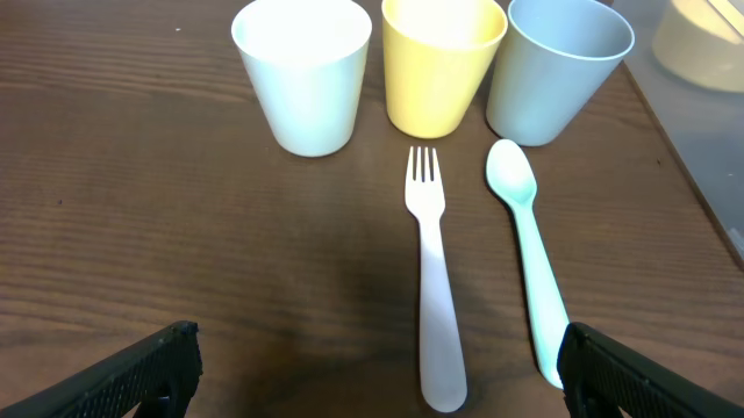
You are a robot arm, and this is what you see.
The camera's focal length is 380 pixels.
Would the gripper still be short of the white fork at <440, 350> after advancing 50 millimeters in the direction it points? yes
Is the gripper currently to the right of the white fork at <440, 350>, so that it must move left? no
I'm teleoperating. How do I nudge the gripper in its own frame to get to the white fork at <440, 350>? 34 millimeters right; 76 millimeters down; 70 millimeters forward
